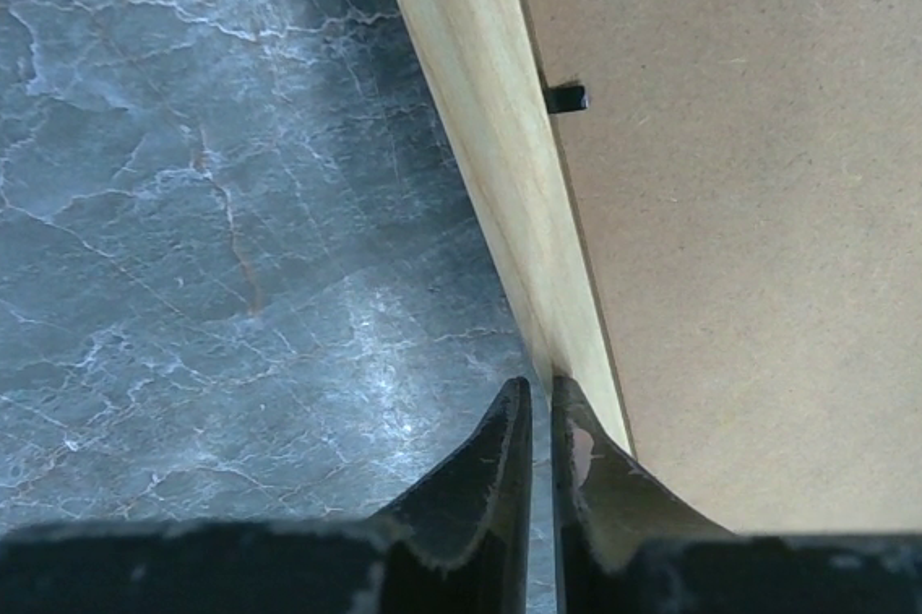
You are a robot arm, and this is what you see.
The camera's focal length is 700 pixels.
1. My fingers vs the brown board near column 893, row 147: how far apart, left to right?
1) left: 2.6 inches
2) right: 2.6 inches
2) right: 2.6 inches
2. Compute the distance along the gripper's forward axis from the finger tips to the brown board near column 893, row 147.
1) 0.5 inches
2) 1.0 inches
2) 1.0 inches
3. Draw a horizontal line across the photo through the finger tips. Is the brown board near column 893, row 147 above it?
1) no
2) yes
2) yes
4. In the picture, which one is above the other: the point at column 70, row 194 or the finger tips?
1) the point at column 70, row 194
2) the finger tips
1) the point at column 70, row 194
